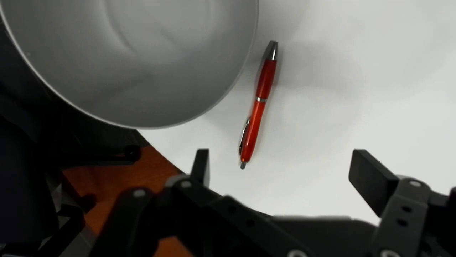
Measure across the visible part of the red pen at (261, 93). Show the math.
Real span ≈ 14.2 cm
Endpoints: (240, 167), (276, 41)
Span in pixels = sqrt((276 - 240)^2 + (167 - 41)^2) = 131 px
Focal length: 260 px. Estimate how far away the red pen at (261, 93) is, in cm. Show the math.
Distance from the camera = focal length * real span / span in pixels = 260 * 14.2 / 131 = 28.2 cm
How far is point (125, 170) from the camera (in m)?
1.227
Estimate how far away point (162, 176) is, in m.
1.234
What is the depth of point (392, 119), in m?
0.270
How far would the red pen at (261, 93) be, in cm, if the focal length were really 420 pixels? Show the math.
Distance from the camera = focal length * real span / span in pixels = 420 * 14.2 / 131 = 45.5 cm
